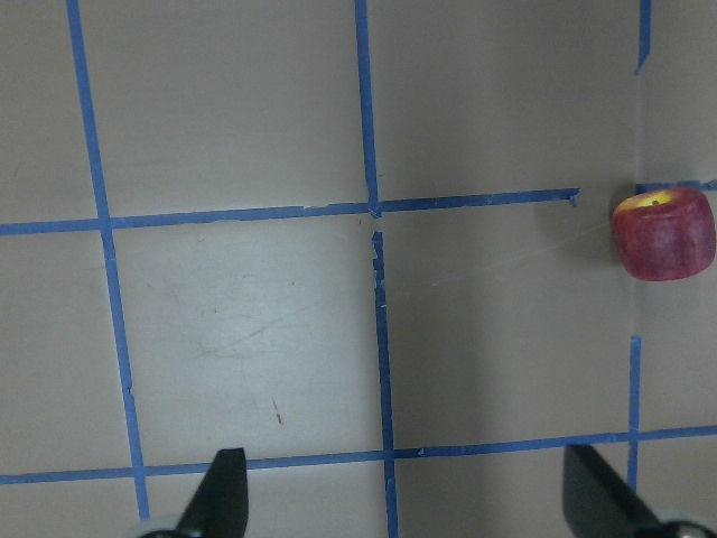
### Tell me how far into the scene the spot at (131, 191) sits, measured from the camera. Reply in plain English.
Along the camera's viewing axis, the spot at (131, 191) is 45.8cm out.

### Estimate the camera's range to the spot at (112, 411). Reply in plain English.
From the viewpoint of this photo, the spot at (112, 411) is 49.0cm away.

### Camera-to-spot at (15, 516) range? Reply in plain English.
In camera coordinates, the spot at (15, 516) has a depth of 50.4cm.

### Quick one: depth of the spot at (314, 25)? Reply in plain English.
Looking through the camera, the spot at (314, 25) is about 44.0cm away.

